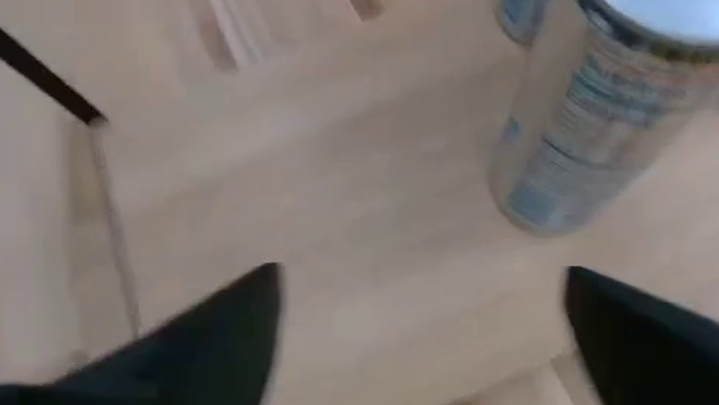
the spot at column 174, row 157 depth value:
25 centimetres
the spot at column 123, row 325 depth (from camera):
27 centimetres
distance from camera to the spot at column 656, row 47:
10 centimetres
